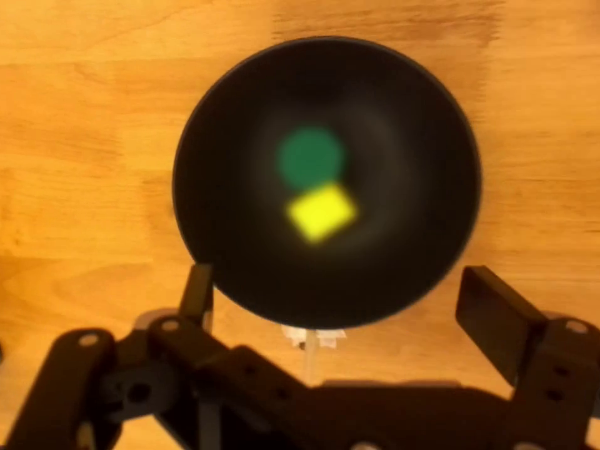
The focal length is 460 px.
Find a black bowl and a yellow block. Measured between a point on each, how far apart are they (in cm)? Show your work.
Black bowl: pixel (336, 83), depth ≈ 28.3 cm
Yellow block: pixel (322, 211), depth ≈ 32.9 cm
Gap in the image plane ≈ 7.7 cm
Depth gap = 32.9 - 28.3 = 4.6 cm
Total distance = sqrt(gap in the image plane^2 + depth gap^2) = sqrt(7.7^2 + 4.6^2) = 9.0 cm
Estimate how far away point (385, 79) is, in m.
0.255
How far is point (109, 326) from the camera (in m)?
0.405
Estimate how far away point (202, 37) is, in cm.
30.2
